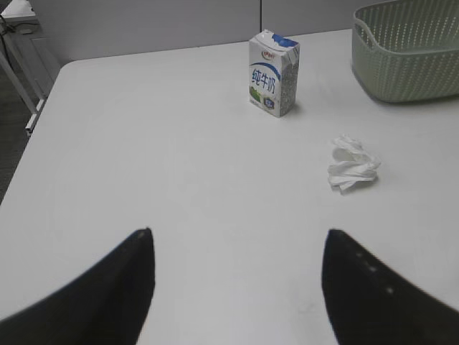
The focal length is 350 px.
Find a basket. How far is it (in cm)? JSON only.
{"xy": [405, 39], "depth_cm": 60.8}
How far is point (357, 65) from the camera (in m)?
0.54
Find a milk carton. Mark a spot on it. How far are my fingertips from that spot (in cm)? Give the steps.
Where the fingertips would meet: at (236, 253), depth ≈ 12.0 cm
Milk carton: at (275, 54), depth ≈ 45.0 cm
Ahead = object depth − fingertip depth = 45.0 − 12.0 = 33.0 cm
Right of the fingertips ≈ 5.6 cm
Down from the fingertips ≈ -16.7 cm
Total distance = √(ahead² + right² + down²) = √(33.0² + 5.6² + (-16.7)²) = 37.4 cm
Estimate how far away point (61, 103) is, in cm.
59.0
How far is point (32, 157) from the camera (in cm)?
50.1
